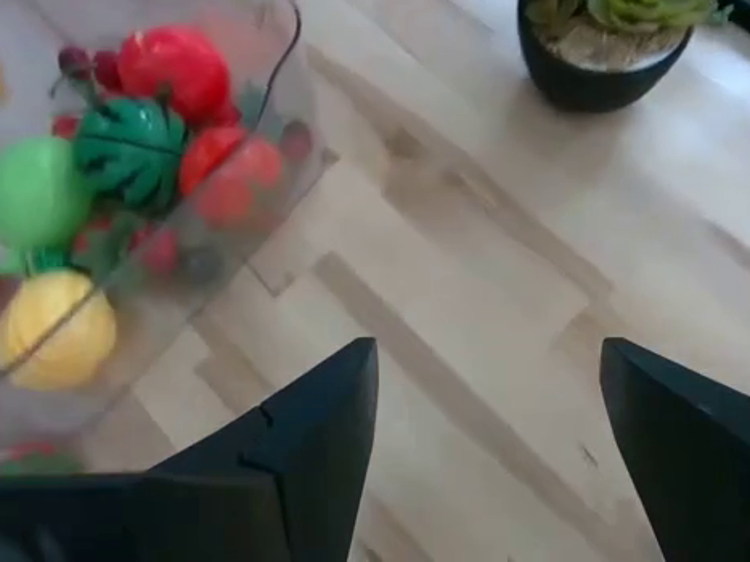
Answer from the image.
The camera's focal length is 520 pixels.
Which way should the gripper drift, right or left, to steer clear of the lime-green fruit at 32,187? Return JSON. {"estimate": "right"}
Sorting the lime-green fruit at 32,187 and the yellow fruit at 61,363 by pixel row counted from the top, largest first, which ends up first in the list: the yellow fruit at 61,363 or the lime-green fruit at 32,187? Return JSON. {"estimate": "the yellow fruit"}
